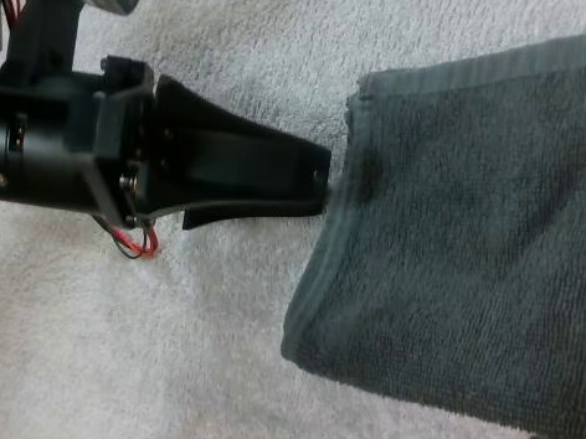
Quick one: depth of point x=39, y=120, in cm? approx. 30.4 cm
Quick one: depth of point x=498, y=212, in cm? approx. 31.5 cm
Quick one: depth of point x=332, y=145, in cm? approx. 38.4 cm
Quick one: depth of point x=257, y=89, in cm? approx. 42.4 cm
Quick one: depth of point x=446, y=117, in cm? approx. 34.3 cm
